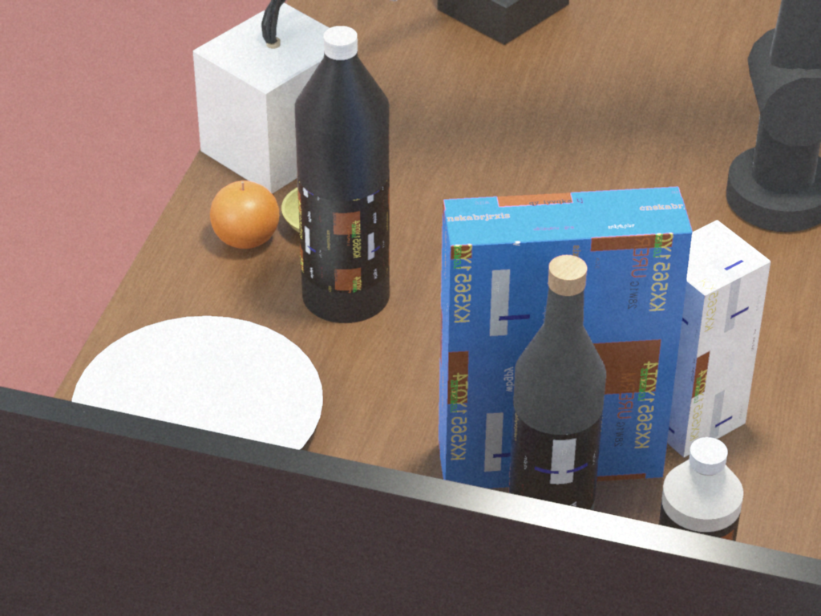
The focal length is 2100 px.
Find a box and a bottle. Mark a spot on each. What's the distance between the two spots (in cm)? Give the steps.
Box: at (511, 311), depth ≈ 175.8 cm
Bottle: at (559, 399), depth ≈ 171.7 cm
Gap in the image plane ≈ 8.1 cm
Depth gap = 175.8 - 171.7 = 4.1 cm
Straight-line distance = sqrt(gap in the image plane^2 + depth gap^2) = sqrt(8.1^2 + 4.1^2) = 9.1 cm
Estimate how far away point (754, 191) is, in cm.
216.7
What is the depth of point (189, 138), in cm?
329.3
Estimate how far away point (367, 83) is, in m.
1.914
